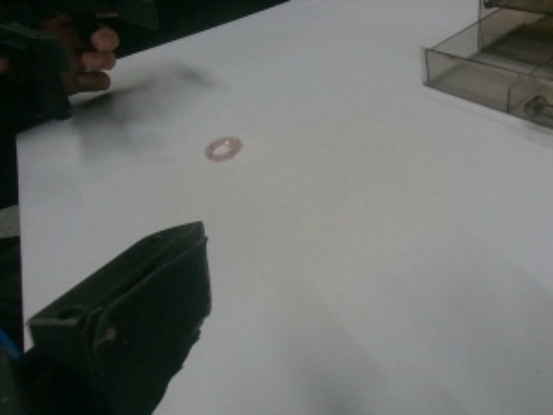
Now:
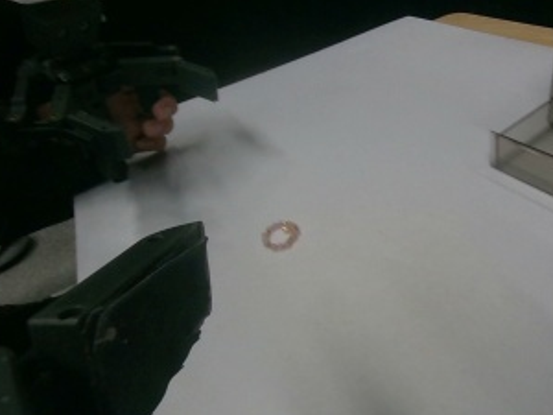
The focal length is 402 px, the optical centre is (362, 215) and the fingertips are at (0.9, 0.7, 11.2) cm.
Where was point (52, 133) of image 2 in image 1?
out of view
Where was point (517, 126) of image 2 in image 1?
[445, 42]
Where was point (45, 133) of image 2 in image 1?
out of view
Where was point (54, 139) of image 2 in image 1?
out of view
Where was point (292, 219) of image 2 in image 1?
[235, 135]
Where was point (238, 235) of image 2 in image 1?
[182, 151]
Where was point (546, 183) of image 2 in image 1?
[471, 93]
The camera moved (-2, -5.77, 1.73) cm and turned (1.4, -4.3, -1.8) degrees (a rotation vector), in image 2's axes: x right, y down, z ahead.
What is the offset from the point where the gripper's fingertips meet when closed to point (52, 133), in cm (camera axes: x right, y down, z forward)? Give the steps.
In image 1: out of view, so can't triangulate
Depth ≈ 25.3 cm
Right of the camera ≈ -19.7 cm
Down from the camera ≈ -5.2 cm
From the fingertips = (right, down, depth) - fingertips = (-19.7, -5.2, 25.3) - (0.9, 0.7, 11.2) = (-20.6, -5.9, 14.1) cm
Between the fingers? no
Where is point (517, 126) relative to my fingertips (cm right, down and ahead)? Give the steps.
In image 1: (445, 42)
Lens distortion: small
Without the rotation = (445, 42) rotated by (-1.4, 4.3, 1.8) degrees = (481, 54)
Shift in y = 54 - 126 = -72 px
Pixels from centre = 54 - 215 = -161 px
Depth = (focal length * move down - pixels from centre * move ahead) / shift = (402 * (-5.77) - (-161) * 1.73) / (-72) = (-2319.54 - (-278.53)) / (-72) = -2041.01 / (-72) = 28.3 cm
Right of the camera = (x - centre x) * depth / focal length = (517 - 362) * 28.3 / 402 = 10.9 cm
Down from the camera = (y - centre y) * depth / focal length = (126 - 215) * 28.3 / 402 = -6.3 cm
From the fingertips = (right, down, depth) - fingertips = (10.9, -6.3, 28.3) - (0.9, 0.7, 11.2) = (10.0, -7.0, 17.1) cm
Between the fingers? no
